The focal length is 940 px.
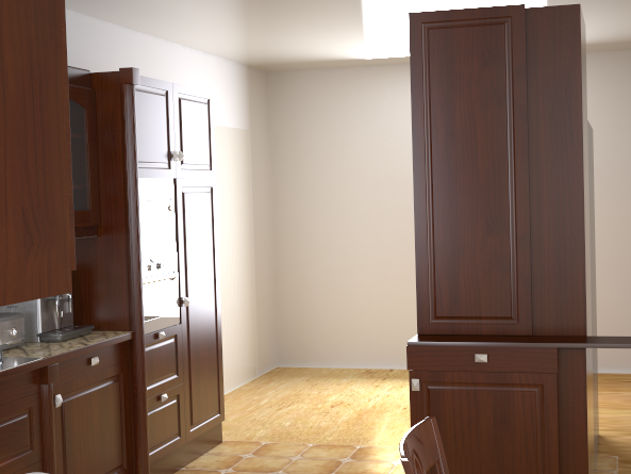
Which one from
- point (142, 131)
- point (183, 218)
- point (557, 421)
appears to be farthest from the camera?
point (183, 218)

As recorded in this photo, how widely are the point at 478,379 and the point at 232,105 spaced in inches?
152

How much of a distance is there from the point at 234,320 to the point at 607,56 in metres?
3.44

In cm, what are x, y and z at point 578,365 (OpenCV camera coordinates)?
(108, 53, 379)

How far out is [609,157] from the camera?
7.01 metres

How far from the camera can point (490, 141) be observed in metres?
3.96

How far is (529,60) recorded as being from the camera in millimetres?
3910

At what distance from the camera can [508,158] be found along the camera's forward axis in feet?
12.9

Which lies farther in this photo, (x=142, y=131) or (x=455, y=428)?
(x=142, y=131)

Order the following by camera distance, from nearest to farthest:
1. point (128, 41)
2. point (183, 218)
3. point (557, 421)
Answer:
1. point (557, 421)
2. point (183, 218)
3. point (128, 41)

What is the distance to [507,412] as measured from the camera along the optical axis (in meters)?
3.83

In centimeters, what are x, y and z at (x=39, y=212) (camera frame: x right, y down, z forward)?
(-50, -4, 176)

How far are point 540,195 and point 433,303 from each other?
0.66 meters

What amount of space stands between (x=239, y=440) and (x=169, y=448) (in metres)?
0.79

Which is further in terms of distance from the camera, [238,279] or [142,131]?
[238,279]

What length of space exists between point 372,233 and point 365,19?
2465mm

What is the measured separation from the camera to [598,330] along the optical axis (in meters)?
7.11

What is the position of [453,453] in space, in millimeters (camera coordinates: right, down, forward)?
(580, 904, 3914)

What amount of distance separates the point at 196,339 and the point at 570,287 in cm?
217

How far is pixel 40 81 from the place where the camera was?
1.77 meters

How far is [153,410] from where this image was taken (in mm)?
4737

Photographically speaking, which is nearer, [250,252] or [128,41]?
[128,41]

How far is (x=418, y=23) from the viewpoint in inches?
159
